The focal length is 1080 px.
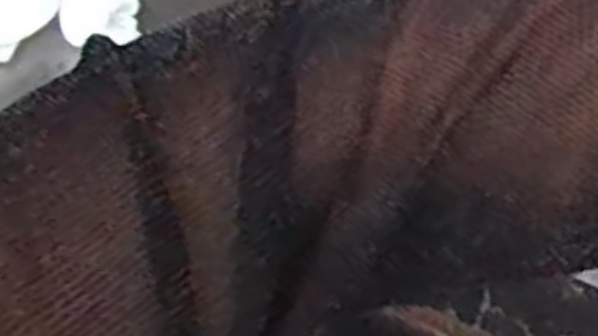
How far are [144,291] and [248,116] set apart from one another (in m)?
0.038

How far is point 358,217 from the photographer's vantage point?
7.84 inches

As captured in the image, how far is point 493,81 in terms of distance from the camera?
0.613 feet

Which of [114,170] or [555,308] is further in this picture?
[555,308]

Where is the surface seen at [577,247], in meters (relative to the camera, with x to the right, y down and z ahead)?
(0.053, 0.015, 0.210)

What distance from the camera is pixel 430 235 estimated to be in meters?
0.202

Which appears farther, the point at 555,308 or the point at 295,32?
the point at 555,308

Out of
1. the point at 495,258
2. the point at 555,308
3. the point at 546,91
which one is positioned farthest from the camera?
the point at 555,308

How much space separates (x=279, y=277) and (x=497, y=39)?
59mm

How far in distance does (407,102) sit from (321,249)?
3.2cm

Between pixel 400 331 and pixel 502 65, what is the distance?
4.598ft

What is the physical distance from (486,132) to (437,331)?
141.4 cm

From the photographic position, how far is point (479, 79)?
187 millimetres

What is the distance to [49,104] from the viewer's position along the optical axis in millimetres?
219

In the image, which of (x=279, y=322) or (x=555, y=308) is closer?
(x=279, y=322)

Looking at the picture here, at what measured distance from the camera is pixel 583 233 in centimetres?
20.5

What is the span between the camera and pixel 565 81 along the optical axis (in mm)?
187

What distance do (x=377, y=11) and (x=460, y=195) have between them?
0.037 m

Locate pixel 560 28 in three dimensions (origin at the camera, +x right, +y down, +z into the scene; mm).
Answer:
(44, -24, 186)

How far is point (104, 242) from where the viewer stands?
0.648ft

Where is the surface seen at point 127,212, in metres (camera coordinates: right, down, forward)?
(-0.032, 0.008, 0.200)

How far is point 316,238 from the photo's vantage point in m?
0.203

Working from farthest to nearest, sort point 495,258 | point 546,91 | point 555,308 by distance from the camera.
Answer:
point 555,308
point 495,258
point 546,91
